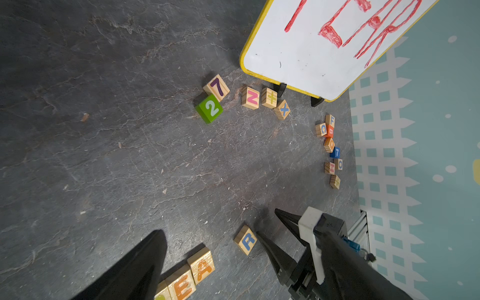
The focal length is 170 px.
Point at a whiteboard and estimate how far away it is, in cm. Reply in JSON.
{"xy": [312, 51], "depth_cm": 30.0}
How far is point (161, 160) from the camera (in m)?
0.215
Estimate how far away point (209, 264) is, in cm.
23.4
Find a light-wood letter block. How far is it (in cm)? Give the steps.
Location: (215, 88)
Edge pixels: (210, 81), (224, 96)
Apparent size = sqrt((224 - 210)^2 + (96 - 81)^2) = 21 px
Real size: about 3.0 cm
Depth = focal length * real size / apparent size = 170 * 3.0 / 21 = 24.3 cm
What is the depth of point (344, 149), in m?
0.563
